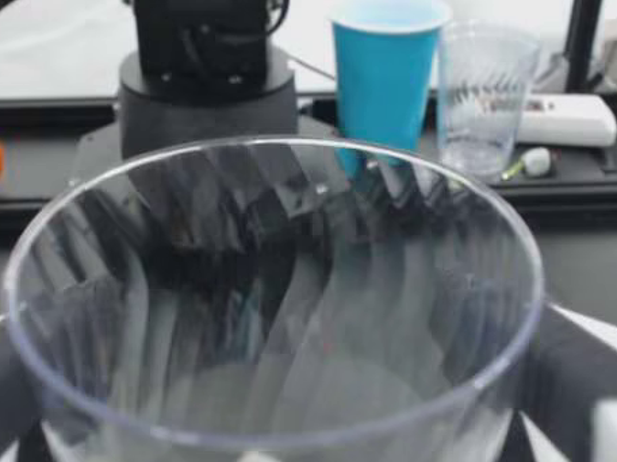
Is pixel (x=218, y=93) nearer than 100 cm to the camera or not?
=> yes
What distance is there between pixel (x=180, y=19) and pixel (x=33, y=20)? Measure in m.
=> 0.421 m
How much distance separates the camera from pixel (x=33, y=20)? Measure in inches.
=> 34.6 in
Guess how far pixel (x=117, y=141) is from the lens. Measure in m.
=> 0.644 m
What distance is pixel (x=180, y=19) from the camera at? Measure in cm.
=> 52.1 cm
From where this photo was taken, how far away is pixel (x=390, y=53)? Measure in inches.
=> 24.7 in
